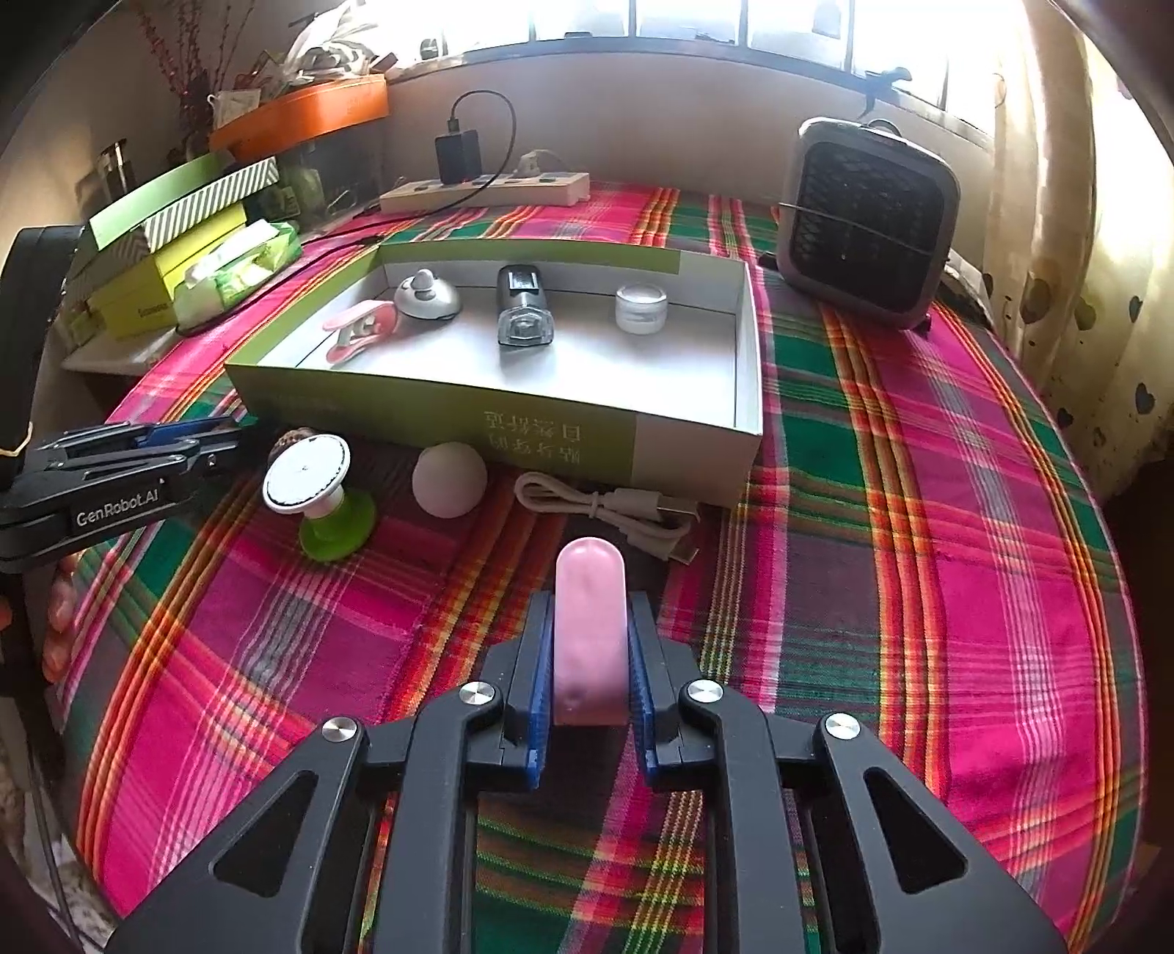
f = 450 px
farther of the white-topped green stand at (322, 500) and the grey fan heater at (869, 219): grey fan heater
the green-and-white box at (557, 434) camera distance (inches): 5.6
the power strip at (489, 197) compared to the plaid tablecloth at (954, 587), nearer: plaid tablecloth
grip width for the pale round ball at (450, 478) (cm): 2.5
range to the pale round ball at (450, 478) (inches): 5.6
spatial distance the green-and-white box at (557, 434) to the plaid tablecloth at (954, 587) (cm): 16.1
